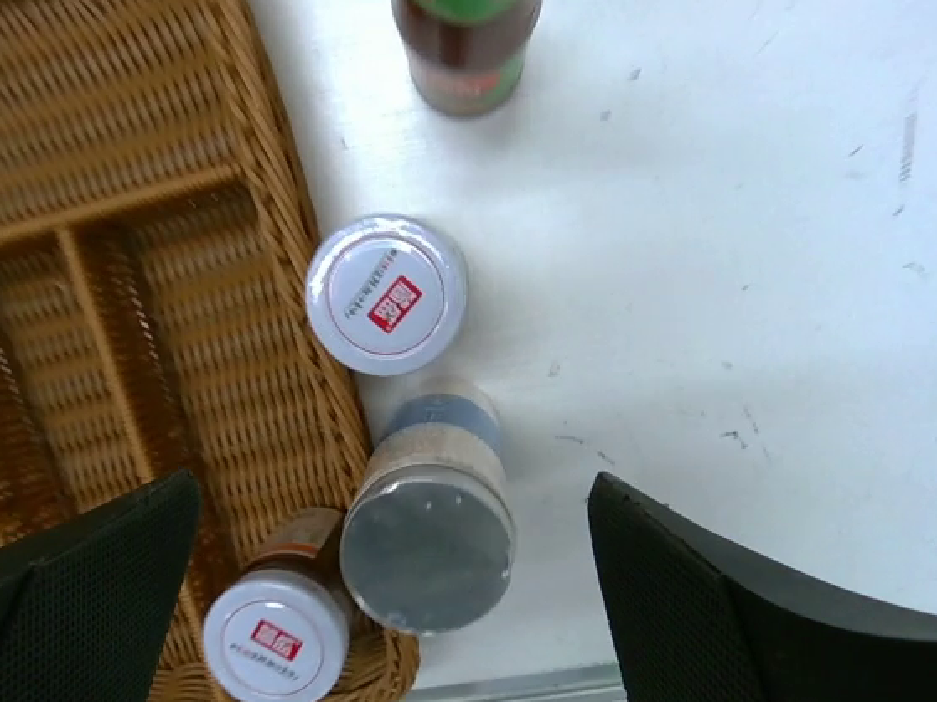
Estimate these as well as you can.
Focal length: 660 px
Measured against the claw, the small brown bottle at (465, 46) lies right.
Centering the tool tip on the jar at (428, 540) calls for a sideways translation of 9 millimeters to the right.
The Euclidean distance from the gripper fingertips to the wicker tray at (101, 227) is 229 millimeters.
Measured along the approach axis, the fingertips are short of the jar at (428, 540) by 21 millimeters.
The small brown bottle at (465, 46) lies ahead of the gripper tips, along the gripper axis, by 148 millimeters.
